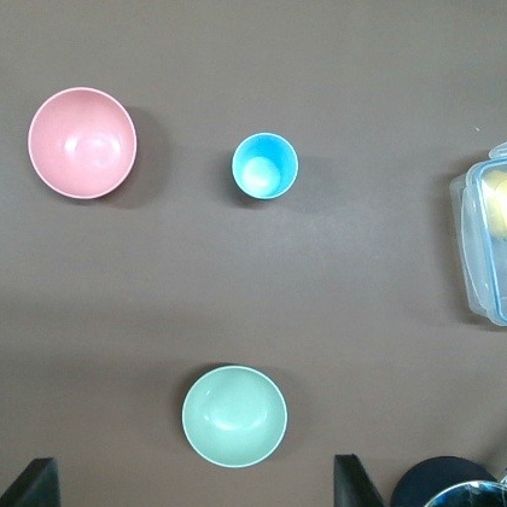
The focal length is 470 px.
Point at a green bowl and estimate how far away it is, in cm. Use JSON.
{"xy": [234, 411], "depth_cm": 64.4}
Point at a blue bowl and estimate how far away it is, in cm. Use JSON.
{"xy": [264, 165], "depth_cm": 61.6}
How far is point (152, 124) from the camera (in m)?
0.62
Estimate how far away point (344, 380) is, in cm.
64.1
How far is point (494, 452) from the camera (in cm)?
64.3
